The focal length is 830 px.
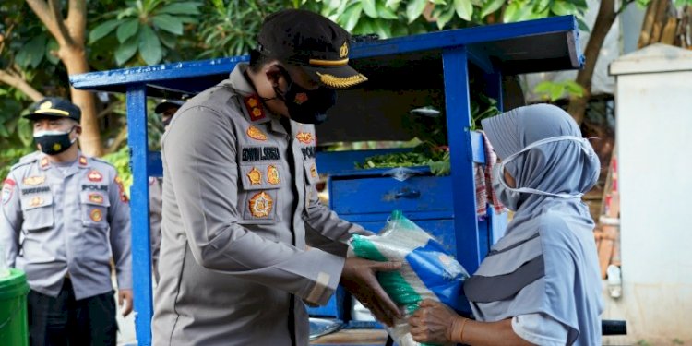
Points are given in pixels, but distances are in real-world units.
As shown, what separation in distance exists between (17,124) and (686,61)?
5.64m

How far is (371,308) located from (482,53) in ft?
4.24

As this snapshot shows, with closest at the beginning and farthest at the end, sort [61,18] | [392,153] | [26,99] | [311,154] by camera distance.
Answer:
1. [311,154]
2. [392,153]
3. [61,18]
4. [26,99]

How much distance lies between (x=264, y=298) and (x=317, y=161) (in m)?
2.07

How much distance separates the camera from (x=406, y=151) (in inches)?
165

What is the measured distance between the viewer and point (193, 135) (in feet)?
7.00

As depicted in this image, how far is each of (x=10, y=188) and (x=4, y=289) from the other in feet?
6.02

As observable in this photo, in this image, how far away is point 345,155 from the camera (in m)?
4.32

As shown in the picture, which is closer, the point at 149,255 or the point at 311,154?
the point at 311,154

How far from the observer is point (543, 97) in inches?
253

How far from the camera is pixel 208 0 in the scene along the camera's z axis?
22.7 feet

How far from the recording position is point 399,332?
7.91 feet

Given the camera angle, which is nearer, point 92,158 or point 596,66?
point 92,158

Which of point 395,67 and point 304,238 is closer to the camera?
point 304,238

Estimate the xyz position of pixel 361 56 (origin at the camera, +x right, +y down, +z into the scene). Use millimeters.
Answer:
(56, -429, 3053)

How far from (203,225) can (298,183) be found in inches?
16.9

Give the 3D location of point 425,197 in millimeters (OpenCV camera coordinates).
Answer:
(347, 108, 3604)

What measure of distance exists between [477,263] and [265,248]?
1034 millimetres

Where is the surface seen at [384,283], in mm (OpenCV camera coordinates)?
(109, 316, 2365)

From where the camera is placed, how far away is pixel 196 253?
82.7 inches

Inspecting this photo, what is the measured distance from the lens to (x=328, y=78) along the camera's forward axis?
225 centimetres

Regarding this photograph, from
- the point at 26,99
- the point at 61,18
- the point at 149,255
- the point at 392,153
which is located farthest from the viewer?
the point at 26,99

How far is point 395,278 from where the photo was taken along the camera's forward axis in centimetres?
235
